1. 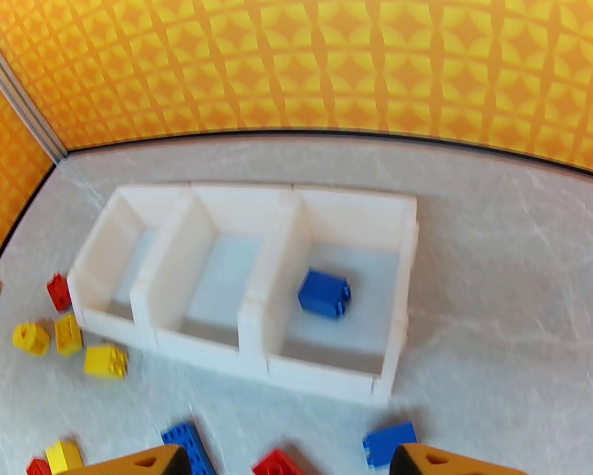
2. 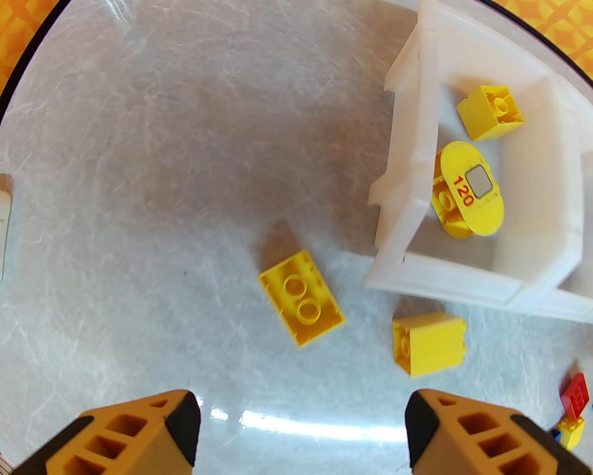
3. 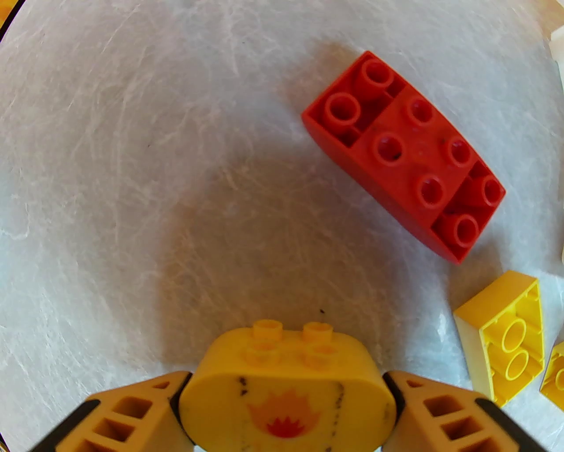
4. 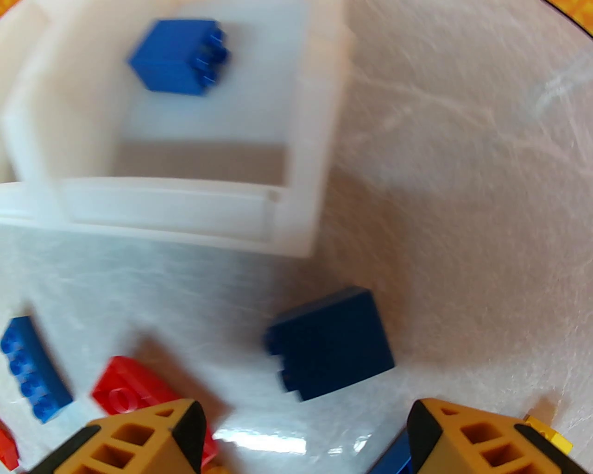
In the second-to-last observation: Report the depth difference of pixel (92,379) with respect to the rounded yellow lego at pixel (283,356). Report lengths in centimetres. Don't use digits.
three centimetres
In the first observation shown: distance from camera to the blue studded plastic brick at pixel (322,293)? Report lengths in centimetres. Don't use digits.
thirty-three centimetres
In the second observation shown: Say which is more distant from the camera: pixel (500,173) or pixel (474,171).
pixel (500,173)
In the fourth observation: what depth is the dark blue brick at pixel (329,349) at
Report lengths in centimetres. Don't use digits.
eleven centimetres
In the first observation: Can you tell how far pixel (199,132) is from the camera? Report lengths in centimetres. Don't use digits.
sixty-one centimetres
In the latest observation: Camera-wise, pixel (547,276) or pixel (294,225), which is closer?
pixel (294,225)
